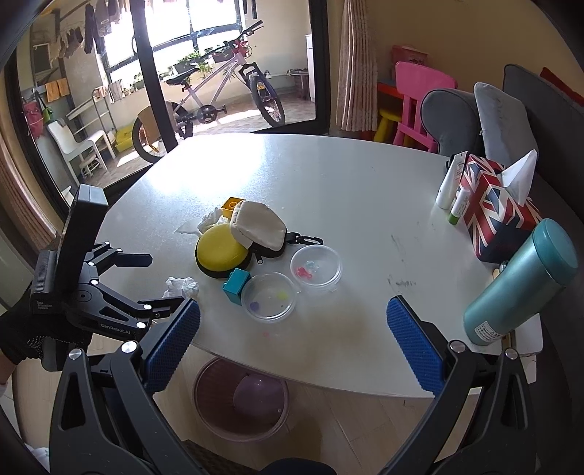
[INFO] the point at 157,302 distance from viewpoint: 175 millimeters
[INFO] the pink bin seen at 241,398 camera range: 511 millimeters
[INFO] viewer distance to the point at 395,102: 1180 millimeters
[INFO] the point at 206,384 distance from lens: 412 millimeters
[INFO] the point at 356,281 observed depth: 265 millimeters
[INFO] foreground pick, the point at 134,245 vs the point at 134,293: the point at 134,293
